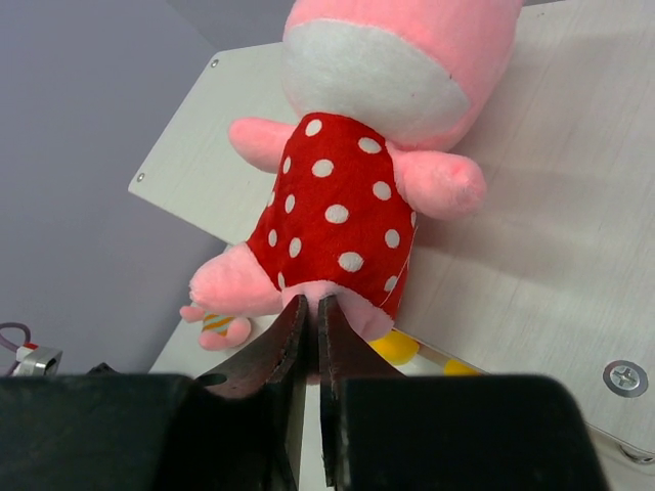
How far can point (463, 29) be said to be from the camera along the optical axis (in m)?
0.128

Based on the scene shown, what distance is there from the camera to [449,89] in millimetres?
134

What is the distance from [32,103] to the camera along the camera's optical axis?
632 millimetres

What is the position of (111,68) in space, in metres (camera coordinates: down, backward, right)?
(-0.310, -0.686, -0.375)

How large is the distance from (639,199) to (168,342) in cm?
89.0

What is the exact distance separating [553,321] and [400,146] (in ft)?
0.282

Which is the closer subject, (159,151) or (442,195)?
(442,195)

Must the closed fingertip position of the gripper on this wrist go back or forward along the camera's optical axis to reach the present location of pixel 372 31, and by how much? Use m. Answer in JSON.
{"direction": "back", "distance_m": 0.023}

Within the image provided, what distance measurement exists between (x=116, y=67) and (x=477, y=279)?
750mm

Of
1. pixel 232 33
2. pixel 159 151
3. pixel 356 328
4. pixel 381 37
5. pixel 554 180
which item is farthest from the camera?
pixel 232 33

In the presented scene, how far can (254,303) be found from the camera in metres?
0.167

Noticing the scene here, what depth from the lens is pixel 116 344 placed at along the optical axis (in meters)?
0.848

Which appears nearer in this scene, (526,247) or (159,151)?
(526,247)

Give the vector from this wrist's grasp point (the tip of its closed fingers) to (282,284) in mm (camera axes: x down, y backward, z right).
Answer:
(-5, -4, -12)

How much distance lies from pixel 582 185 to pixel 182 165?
0.333 m

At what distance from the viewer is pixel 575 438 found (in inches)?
1.26

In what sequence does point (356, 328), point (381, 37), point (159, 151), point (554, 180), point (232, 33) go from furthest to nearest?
point (232, 33) → point (159, 151) → point (554, 180) → point (356, 328) → point (381, 37)

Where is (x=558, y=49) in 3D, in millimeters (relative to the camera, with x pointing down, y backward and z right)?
(-99, -199, 114)

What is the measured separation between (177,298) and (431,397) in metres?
0.949

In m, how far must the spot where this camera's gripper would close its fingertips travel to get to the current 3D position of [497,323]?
0.073

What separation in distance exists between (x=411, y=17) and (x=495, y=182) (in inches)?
3.58

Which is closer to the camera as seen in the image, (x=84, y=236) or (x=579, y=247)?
(x=579, y=247)

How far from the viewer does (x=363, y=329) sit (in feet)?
0.489

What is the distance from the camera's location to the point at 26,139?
64.1 centimetres

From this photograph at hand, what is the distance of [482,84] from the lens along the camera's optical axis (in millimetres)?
140

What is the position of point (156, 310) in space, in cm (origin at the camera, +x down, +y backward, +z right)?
(13.7, -88.5, -38.1)

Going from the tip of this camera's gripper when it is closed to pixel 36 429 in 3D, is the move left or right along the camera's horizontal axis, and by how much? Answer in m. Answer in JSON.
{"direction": "left", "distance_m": 0.018}
